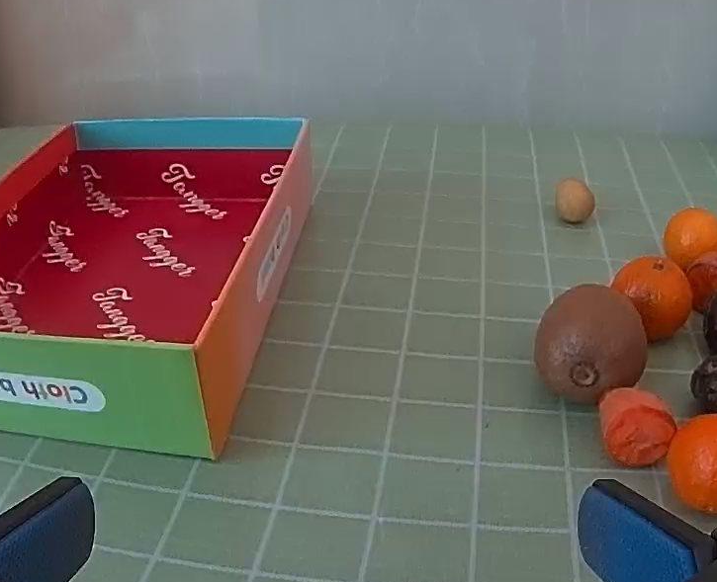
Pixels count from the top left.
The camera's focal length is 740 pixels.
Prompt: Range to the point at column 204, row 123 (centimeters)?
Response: 45.7 centimeters or so.

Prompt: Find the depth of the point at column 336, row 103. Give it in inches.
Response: Close to 25.0 inches.

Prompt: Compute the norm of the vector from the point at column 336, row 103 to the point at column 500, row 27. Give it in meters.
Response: Estimated: 0.158 meters.

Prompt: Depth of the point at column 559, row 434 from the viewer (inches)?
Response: About 11.7 inches from the camera.

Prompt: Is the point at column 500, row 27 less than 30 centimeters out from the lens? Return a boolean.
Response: false

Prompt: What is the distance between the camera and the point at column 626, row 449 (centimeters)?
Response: Looks like 27.3 centimeters.

